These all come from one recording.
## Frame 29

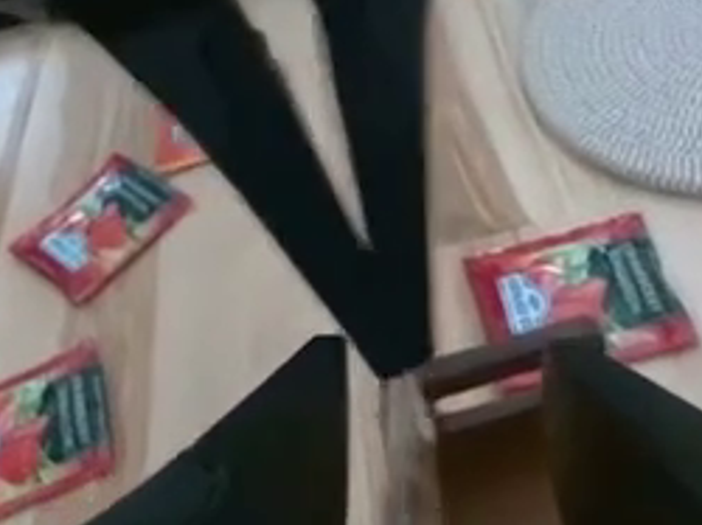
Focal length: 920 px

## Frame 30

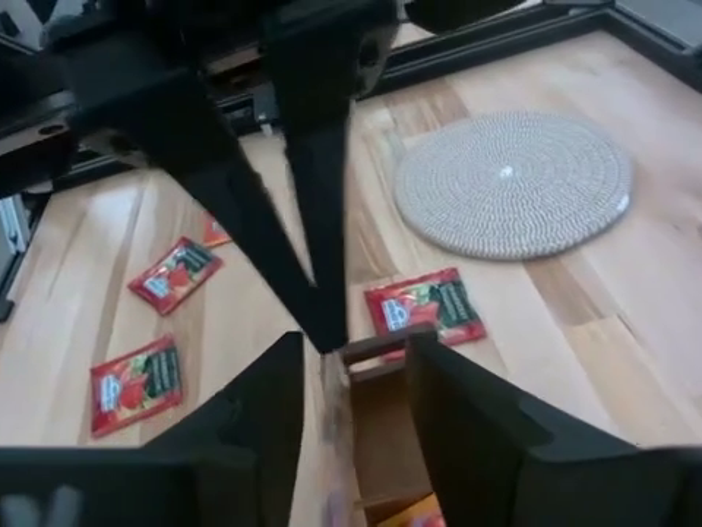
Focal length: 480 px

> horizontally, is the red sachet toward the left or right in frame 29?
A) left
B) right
A
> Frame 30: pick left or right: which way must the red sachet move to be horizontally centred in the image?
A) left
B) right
B
